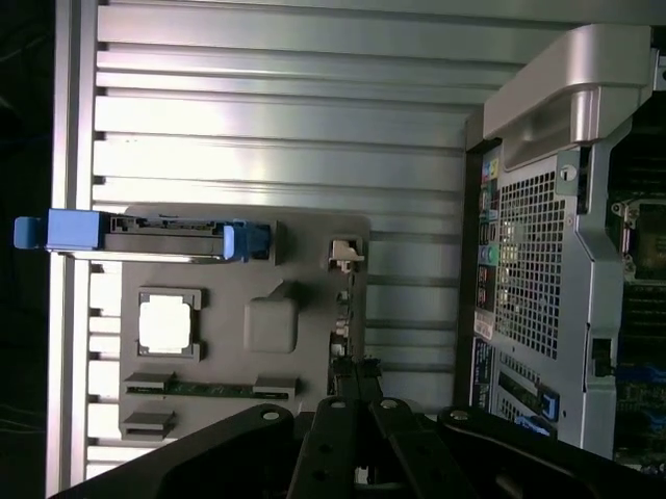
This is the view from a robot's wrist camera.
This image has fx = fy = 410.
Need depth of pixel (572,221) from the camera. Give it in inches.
9 inches.

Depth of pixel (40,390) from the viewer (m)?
1.24 meters.

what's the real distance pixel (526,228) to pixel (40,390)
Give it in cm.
147 centimeters.

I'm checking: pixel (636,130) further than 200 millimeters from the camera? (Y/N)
Y.

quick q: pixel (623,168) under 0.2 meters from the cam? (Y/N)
N.

